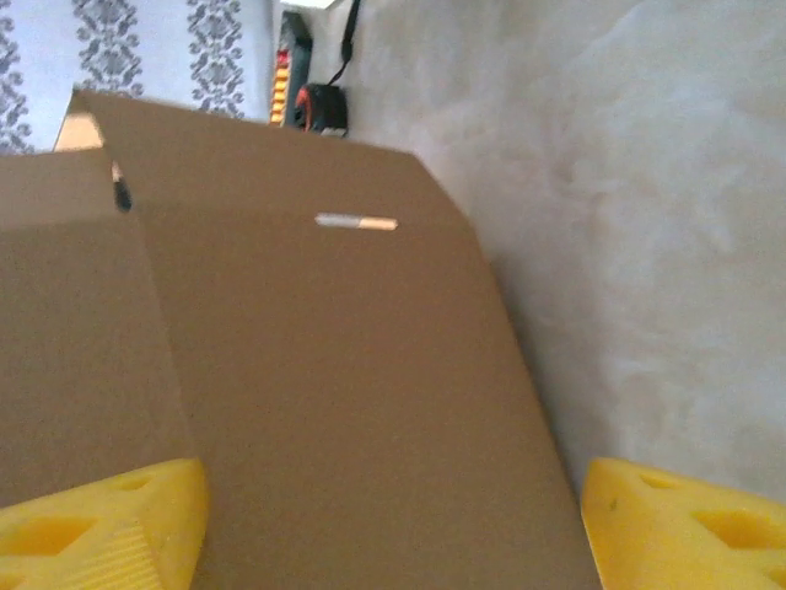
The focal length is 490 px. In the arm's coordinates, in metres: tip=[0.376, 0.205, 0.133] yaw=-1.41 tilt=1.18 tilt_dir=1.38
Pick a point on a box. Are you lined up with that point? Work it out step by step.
Box: pixel (287, 318)
Spot straight below the gripper: (760, 400)
Offset right in the picture ≈ -0.057 m
Offset up in the picture ≈ 0.024 m
Picture right, in the arm's axes = (cos(yaw), sin(yaw)) = (cos(-1.41), sin(-1.41)) = (0.160, -0.987)
Picture up, in the arm's axes = (-sin(yaw), cos(yaw)) = (0.987, 0.160)
Move = offset right · picture right + offset up · picture up = -0.057 · (0.160, -0.987) + 0.024 · (0.987, 0.160) = (0.015, 0.060) m
Target = tip + move = (0.376, 0.205) + (0.015, 0.060) = (0.391, 0.265) m
Length of the move = √(0.015² + 0.060²) = 0.062 m
Lined up (within 0.02 m)? 0.062 ≥ 0.02, so no
